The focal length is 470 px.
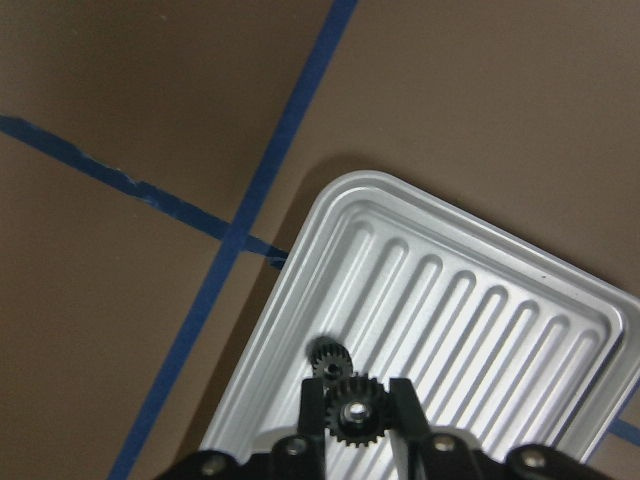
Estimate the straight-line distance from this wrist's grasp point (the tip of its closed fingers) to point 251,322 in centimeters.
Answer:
9.6

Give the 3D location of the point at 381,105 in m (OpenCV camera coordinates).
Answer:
(0.028, -0.065, 0.223)

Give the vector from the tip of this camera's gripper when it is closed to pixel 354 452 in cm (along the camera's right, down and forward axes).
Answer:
(0.6, 6.1, 10.0)

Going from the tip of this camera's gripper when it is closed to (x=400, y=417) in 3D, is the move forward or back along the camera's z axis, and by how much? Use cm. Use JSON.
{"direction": "back", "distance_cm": 3.4}

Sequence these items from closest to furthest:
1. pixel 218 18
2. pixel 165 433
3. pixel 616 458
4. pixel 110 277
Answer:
pixel 218 18
pixel 110 277
pixel 165 433
pixel 616 458

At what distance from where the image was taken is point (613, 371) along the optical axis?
10.25 inches

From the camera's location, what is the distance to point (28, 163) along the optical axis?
0.714 feet

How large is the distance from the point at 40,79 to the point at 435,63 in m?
0.182

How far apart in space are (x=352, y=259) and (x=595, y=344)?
14.6cm

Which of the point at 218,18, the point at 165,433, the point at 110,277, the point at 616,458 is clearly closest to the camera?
the point at 218,18

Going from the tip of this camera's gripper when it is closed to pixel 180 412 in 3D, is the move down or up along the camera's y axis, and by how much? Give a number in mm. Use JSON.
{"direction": "down", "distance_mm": 35}

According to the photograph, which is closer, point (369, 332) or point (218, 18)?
point (218, 18)

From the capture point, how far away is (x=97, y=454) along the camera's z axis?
25.2 cm

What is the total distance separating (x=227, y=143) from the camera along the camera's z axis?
222 mm

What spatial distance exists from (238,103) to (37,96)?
9.1 centimetres

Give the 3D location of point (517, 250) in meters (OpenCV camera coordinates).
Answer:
(0.100, 0.005, 0.239)

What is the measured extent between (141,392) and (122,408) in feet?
0.046

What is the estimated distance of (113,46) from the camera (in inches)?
8.24

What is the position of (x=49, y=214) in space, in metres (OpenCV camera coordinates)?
(-0.131, -0.012, 0.223)

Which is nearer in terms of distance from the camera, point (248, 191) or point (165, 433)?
point (248, 191)

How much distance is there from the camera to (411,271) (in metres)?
0.241

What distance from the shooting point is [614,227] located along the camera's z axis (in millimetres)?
245

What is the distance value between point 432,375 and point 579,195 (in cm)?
12.2

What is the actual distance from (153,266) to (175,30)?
4.39 inches

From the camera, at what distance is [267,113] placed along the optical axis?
0.723 feet

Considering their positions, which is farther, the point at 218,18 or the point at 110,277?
the point at 110,277

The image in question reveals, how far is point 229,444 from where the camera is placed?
0.834ft
